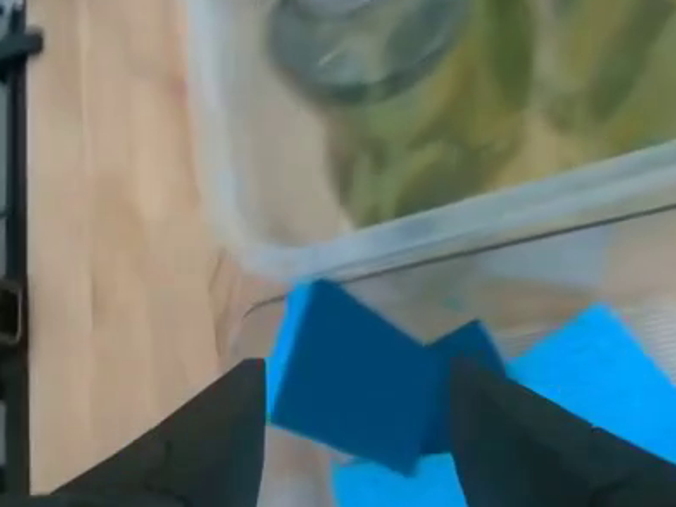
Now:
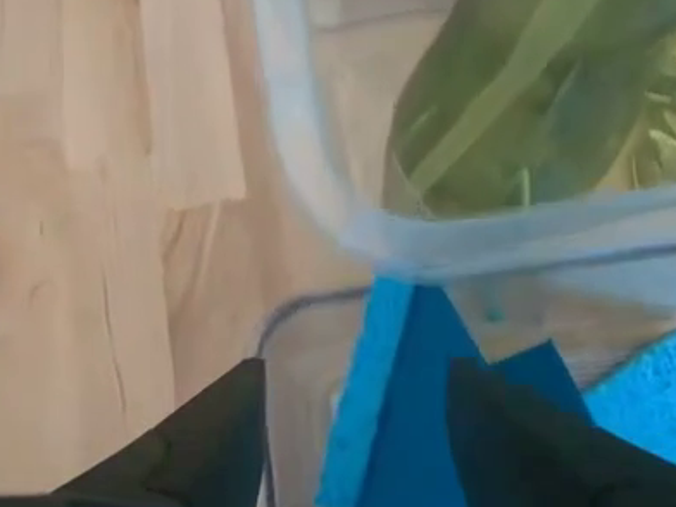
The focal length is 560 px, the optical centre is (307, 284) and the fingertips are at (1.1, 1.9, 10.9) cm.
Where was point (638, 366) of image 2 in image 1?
[559, 335]
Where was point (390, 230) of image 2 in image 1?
[285, 250]
